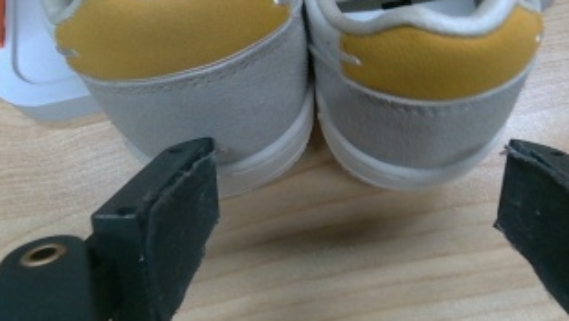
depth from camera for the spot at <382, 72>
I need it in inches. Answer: ~2.8 inches
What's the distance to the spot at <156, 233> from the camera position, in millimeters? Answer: ~67 millimeters
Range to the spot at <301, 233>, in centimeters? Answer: ~14.0 centimeters
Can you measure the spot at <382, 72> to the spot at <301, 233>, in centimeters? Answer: ~8.1 centimeters
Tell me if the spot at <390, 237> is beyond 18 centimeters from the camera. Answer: no
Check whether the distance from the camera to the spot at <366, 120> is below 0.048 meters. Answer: no
